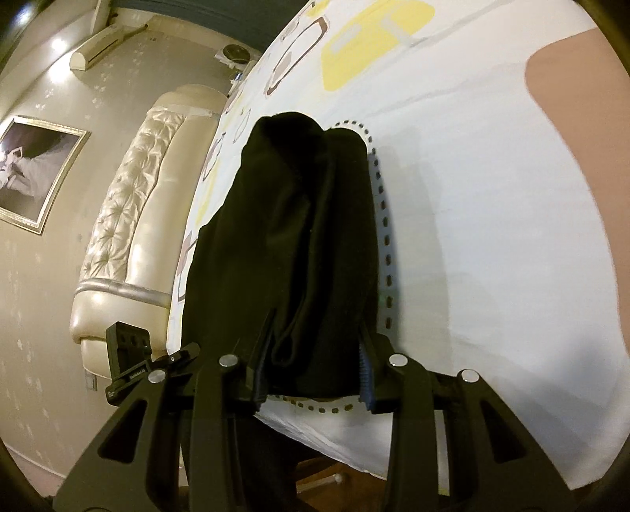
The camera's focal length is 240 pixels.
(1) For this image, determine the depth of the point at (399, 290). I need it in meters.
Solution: 0.123 m.
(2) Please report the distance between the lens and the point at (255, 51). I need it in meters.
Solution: 2.060 m.
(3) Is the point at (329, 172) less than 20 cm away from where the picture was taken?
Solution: Yes.
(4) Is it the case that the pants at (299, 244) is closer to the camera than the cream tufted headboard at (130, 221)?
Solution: Yes.
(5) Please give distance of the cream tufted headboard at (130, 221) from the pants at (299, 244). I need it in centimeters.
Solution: 136.3 cm.
